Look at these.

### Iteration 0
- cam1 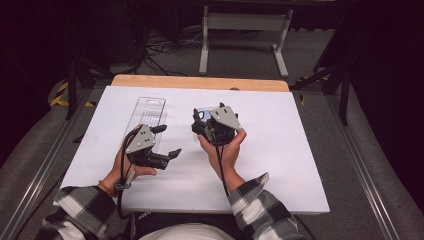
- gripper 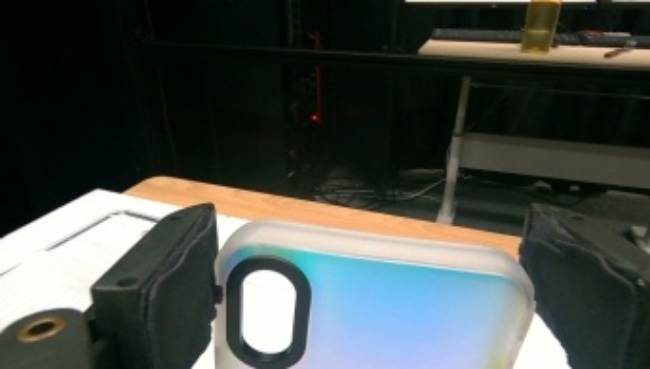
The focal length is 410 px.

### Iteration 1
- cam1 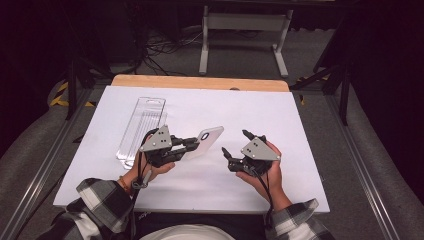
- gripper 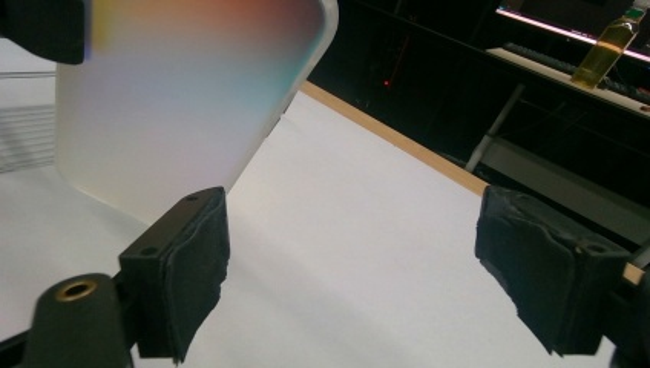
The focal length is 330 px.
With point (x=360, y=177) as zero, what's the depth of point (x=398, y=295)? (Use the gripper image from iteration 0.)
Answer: -6.3ft
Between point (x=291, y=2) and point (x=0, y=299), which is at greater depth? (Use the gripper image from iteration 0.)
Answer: point (x=291, y=2)
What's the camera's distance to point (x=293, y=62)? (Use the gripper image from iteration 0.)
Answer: 3.5ft
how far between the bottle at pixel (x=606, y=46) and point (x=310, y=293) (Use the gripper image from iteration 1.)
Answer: 4.0ft
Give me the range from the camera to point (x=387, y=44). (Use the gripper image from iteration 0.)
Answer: 4.9ft
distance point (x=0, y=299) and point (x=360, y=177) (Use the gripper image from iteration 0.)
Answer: 5.7ft
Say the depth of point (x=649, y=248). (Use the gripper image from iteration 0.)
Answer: 4.8ft
